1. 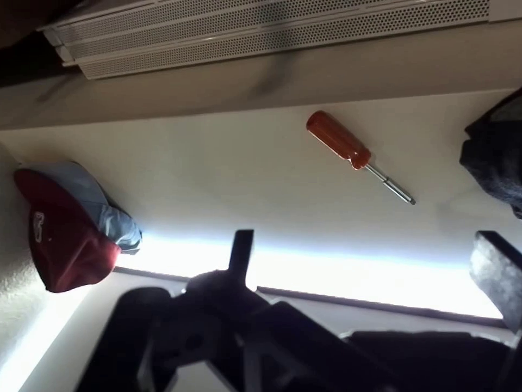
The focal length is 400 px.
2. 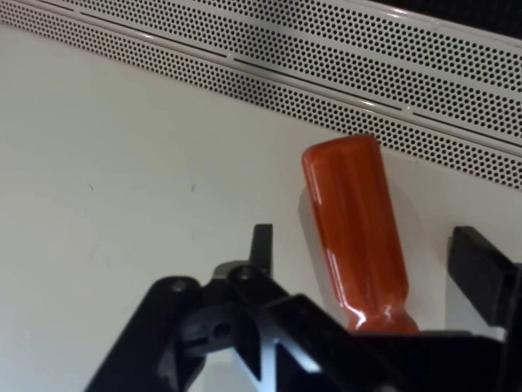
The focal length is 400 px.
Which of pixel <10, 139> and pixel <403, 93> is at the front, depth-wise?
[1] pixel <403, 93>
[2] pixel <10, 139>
2
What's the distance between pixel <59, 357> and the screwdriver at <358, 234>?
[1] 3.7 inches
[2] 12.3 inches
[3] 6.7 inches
3
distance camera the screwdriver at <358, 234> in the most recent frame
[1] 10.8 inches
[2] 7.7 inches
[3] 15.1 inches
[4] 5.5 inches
4
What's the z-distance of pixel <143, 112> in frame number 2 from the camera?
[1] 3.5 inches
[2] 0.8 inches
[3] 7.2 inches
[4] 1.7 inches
3
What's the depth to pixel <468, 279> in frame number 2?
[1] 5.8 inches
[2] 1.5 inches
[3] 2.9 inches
1
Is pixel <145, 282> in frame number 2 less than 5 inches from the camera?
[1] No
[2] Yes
1
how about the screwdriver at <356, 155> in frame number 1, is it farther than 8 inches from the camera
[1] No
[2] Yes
2
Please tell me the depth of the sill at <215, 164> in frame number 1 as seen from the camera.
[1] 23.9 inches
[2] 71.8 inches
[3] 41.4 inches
1
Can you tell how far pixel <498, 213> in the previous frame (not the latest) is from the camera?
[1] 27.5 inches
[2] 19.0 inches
2
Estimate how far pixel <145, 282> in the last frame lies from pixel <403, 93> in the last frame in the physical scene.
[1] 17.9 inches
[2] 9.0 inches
2
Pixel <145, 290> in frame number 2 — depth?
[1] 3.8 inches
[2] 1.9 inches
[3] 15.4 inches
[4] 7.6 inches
4
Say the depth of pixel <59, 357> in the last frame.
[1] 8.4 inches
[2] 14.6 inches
1
